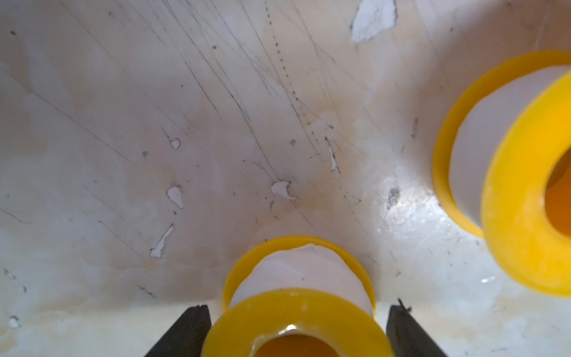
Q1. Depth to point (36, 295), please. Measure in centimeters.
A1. 11.1

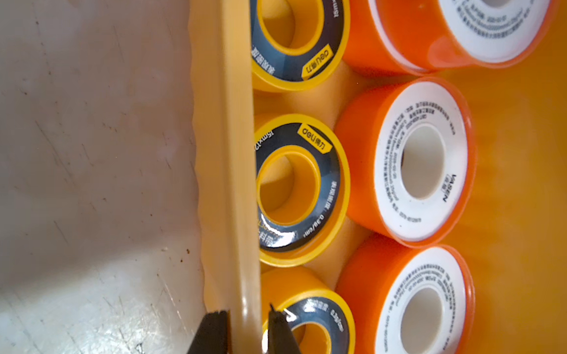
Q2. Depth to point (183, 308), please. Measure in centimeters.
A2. 13.0

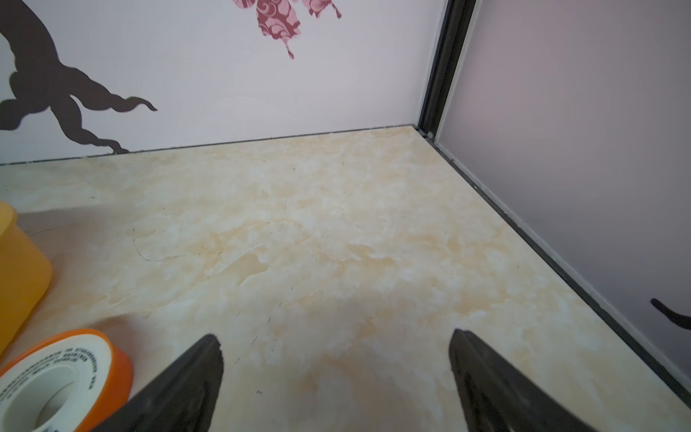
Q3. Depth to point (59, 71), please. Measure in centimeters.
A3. 34.6

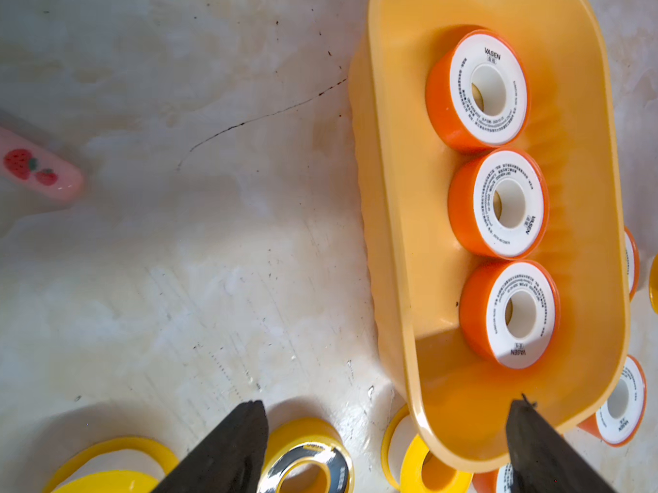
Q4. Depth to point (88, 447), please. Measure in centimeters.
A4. 16.5

